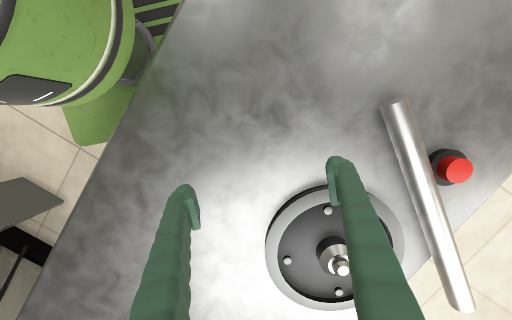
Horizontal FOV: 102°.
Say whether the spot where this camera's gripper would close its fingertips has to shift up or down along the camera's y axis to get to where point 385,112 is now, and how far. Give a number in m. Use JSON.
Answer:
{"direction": "up", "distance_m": 0.112}

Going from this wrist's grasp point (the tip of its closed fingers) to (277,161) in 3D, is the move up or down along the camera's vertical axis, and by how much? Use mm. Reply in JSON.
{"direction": "up", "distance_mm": 27}

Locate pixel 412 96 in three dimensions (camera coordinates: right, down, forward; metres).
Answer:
(0.285, -0.116, 0.380)

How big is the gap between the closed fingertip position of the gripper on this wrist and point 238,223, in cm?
23.5

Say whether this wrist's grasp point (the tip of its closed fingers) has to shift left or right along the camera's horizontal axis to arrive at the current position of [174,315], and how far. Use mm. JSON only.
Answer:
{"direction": "left", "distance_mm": 37}

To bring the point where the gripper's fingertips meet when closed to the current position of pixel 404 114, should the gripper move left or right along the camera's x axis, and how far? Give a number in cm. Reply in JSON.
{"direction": "right", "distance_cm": 23.9}

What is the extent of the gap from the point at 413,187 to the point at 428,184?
0.022 metres

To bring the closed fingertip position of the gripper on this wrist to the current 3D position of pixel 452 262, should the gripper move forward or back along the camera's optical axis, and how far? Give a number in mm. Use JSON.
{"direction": "forward", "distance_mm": 170}

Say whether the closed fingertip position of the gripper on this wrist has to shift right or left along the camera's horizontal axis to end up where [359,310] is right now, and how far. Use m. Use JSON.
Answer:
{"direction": "right", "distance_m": 0.027}

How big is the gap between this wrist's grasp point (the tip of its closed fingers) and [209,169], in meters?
0.208

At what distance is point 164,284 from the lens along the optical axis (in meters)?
0.092

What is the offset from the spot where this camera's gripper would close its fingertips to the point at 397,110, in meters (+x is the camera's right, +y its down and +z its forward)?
(0.229, -0.112, 0.114)

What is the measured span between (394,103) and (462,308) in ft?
1.471

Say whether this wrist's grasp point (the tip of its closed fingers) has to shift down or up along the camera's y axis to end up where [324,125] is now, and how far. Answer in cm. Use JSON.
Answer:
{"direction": "up", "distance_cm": 9.5}

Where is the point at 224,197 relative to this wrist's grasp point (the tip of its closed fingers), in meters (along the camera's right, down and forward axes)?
(-0.070, 0.046, 0.195)

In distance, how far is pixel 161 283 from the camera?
3.67 inches

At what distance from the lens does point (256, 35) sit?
363mm

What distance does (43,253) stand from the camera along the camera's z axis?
4.264ft

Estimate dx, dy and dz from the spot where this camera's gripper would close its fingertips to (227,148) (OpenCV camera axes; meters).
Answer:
(-0.061, -0.053, 0.174)

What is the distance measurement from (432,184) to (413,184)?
0.090 feet
